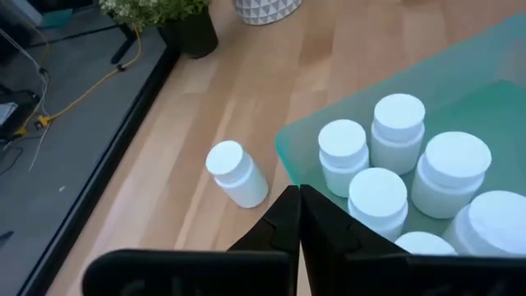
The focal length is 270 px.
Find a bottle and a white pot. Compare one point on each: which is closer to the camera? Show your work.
Bottle: at (233, 168), depth ≈ 22.2 cm
White pot: at (267, 16), depth ≈ 45.0 cm
Comparison: 22.2 < 45.0
Closer: bottle
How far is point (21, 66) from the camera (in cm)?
312.3
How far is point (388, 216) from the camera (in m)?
0.162
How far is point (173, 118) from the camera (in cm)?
39.6
